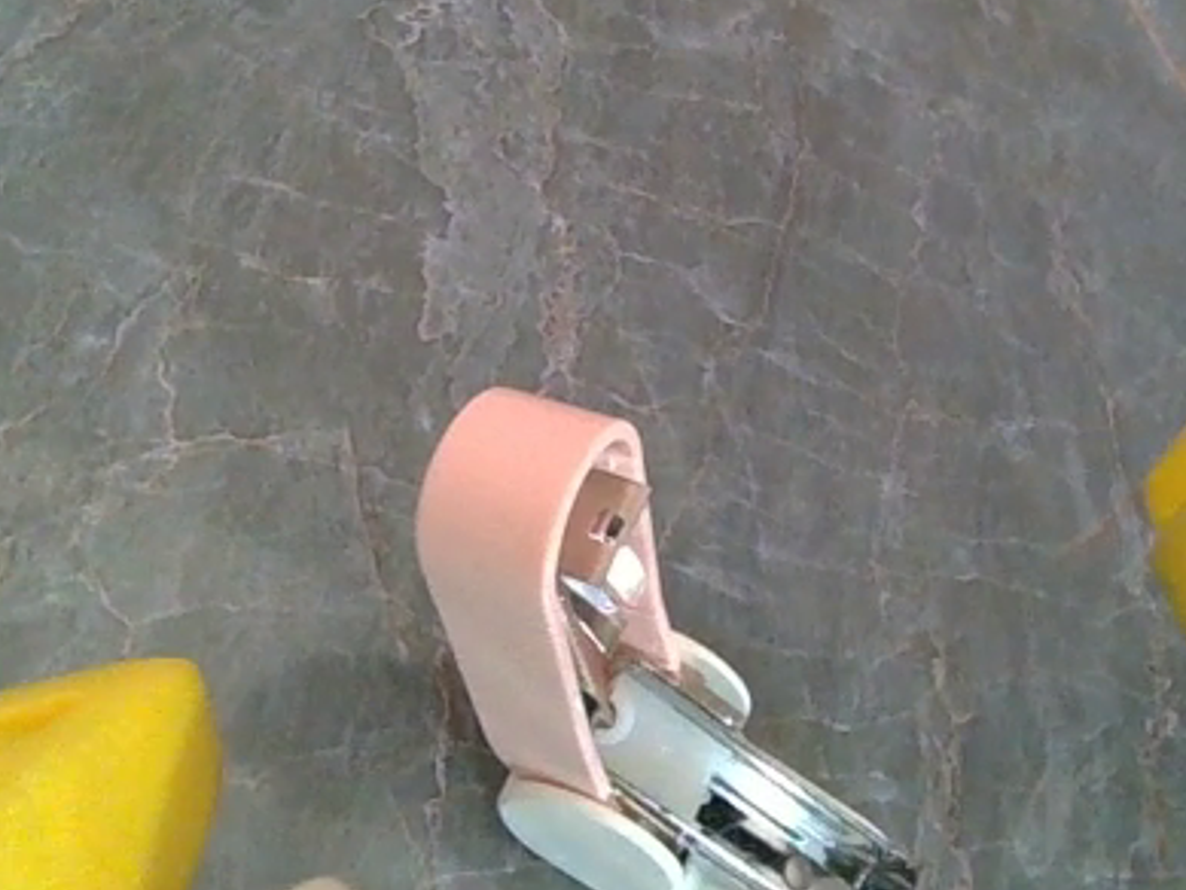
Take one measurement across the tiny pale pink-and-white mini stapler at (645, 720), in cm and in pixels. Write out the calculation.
True size ≈ 3.4 cm
Edges: (501, 812), (727, 668)
Size in pixels = sqrt((727 - 501)^2 + (812 - 668)^2) = 268 px
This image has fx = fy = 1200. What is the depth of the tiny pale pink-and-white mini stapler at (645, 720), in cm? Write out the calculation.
Distance = focal length * true size / size in pixels = 1200 * 3.4 / 268 = 15.2 cm
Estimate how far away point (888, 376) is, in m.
0.240
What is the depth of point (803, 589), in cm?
20.5
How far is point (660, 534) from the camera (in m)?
0.197
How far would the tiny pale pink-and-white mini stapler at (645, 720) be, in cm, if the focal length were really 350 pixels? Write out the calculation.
Distance = focal length * true size / size in pixels = 350 * 3.4 / 268 = 4.4 cm
